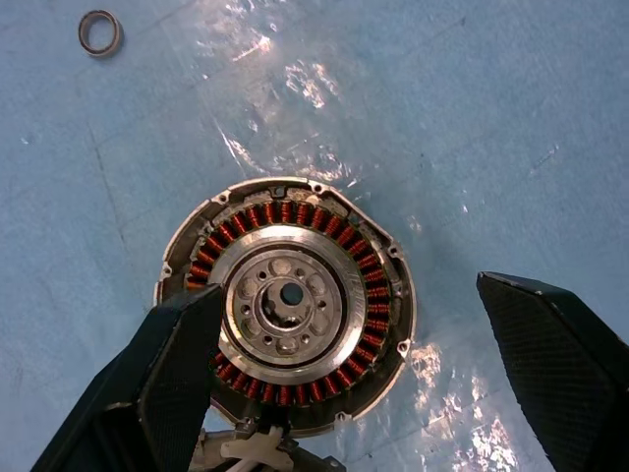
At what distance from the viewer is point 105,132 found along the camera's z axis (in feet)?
0.53

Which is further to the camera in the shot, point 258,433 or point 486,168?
point 486,168

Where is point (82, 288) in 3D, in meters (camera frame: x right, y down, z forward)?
(-0.104, 0.022, 0.173)

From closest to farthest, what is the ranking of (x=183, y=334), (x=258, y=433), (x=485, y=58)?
(x=183, y=334) → (x=258, y=433) → (x=485, y=58)

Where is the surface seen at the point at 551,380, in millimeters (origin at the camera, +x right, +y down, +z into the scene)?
(45, 27, 72)

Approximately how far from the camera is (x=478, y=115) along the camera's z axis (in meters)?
0.15

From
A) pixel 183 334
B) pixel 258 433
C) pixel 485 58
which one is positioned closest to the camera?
pixel 183 334

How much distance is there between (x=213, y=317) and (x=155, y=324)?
2.2 centimetres

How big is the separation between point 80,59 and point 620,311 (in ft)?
0.79

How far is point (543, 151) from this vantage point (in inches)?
5.79

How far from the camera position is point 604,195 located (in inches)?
5.72

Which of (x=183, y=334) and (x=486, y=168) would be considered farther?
(x=486, y=168)

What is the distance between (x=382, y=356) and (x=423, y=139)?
0.09 m

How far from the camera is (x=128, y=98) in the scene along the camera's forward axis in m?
0.16

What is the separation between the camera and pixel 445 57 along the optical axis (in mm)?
149

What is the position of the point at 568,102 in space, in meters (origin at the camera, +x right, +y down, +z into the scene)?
(0.096, -0.052, 0.144)

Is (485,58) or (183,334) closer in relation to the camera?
(183,334)

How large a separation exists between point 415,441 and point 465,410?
0.03 metres

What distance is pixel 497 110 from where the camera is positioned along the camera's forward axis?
0.15m

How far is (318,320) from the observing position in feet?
0.43

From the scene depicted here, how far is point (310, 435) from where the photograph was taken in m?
0.13

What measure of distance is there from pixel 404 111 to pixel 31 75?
0.511 ft

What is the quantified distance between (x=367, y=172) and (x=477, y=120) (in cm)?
4.7
